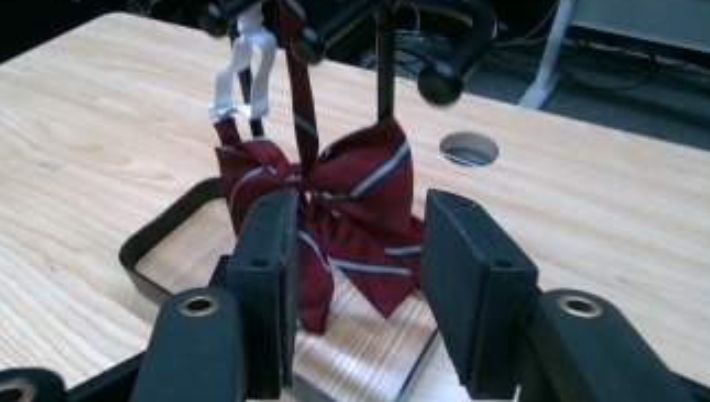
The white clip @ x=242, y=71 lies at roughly 25.1 centimetres from the camera.
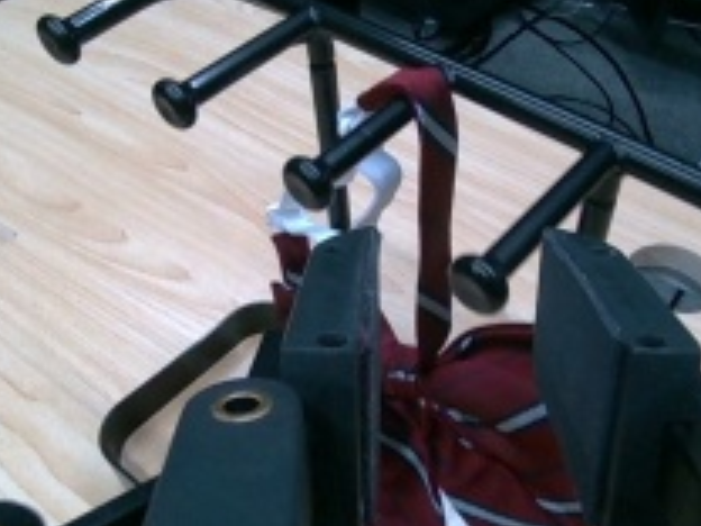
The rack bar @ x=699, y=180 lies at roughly 14.5 centimetres from the camera.
